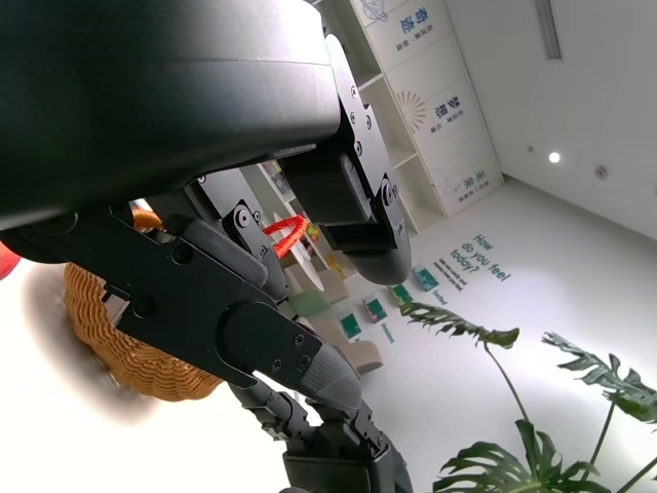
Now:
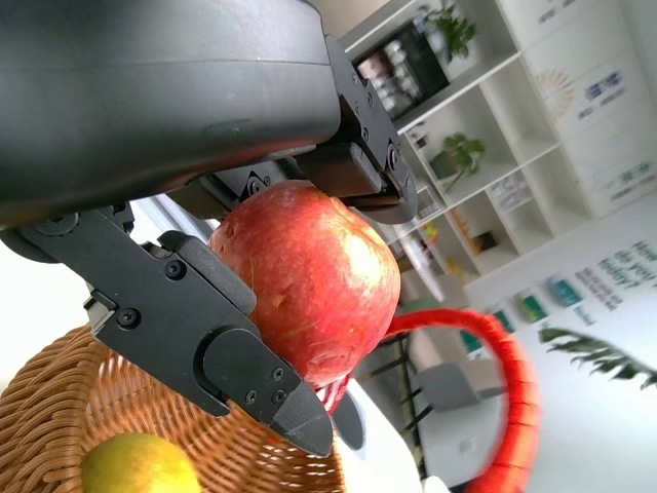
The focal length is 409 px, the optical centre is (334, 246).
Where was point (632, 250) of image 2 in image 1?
[474, 241]
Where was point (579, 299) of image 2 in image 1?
[436, 284]
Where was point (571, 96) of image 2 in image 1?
[424, 113]
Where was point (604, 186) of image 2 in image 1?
[453, 189]
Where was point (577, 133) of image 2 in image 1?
[430, 144]
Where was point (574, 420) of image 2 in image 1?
[433, 382]
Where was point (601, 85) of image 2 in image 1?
[447, 106]
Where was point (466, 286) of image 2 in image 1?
[346, 279]
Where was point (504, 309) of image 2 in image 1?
[378, 298]
